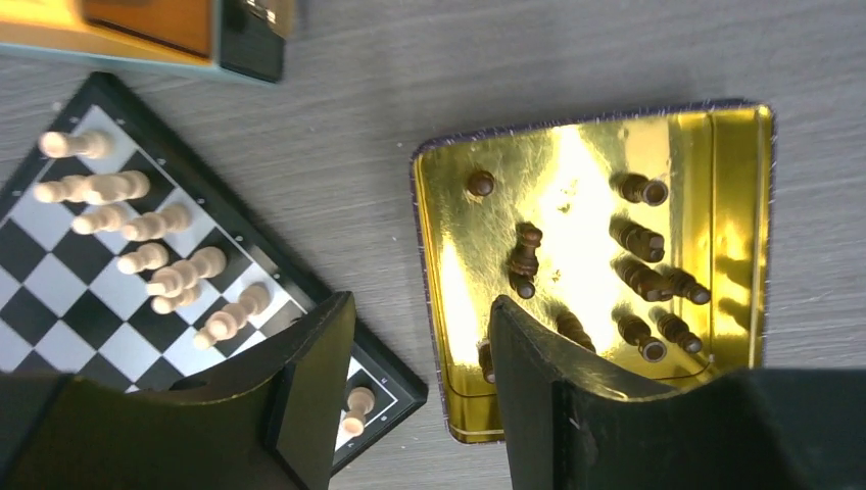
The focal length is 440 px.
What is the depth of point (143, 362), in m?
0.291
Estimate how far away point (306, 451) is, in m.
0.090
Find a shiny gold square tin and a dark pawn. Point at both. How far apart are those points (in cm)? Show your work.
Shiny gold square tin: pixel (695, 145), depth ≈ 25.1 cm
Dark pawn: pixel (632, 327), depth ≈ 27.4 cm
Difference across the image ≈ 11.1 cm
Depth difference = 27.4 - 25.1 = 2.3 cm
Straight-line distance = √(difference across the image² + depth difference²) = √(11.1² + 2.3²) = 11.3 cm
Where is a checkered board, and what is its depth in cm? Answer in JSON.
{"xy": [82, 327], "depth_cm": 28.8}
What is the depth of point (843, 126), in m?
0.247
